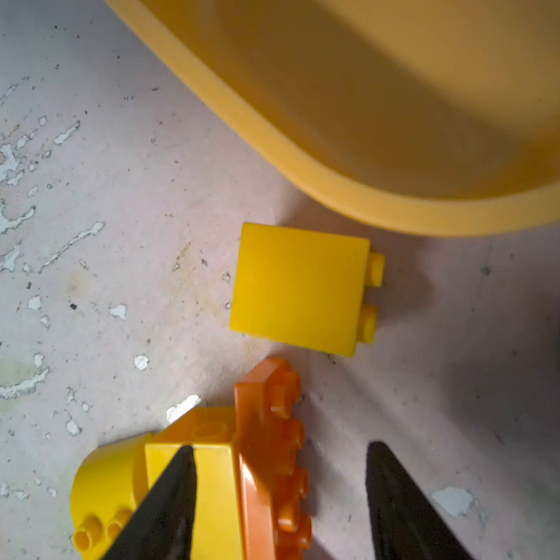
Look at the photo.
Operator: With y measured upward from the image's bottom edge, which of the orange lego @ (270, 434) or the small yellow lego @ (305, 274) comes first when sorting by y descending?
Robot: the small yellow lego
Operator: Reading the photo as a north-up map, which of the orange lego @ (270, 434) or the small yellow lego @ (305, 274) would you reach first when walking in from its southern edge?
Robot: the orange lego
